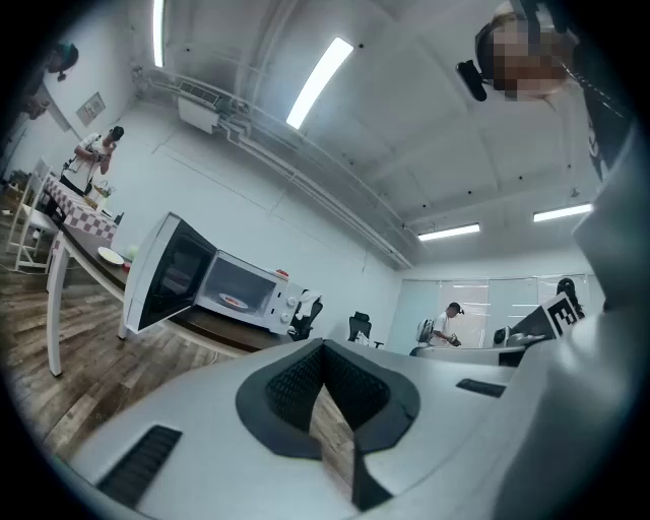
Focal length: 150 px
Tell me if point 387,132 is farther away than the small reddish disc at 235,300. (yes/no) yes
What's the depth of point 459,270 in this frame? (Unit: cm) 296.1 cm
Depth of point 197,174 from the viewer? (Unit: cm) 195.5 cm
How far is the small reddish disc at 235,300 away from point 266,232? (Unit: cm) 213.3 cm
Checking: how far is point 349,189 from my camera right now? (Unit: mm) 3161 mm
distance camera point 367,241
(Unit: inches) 148.9 in
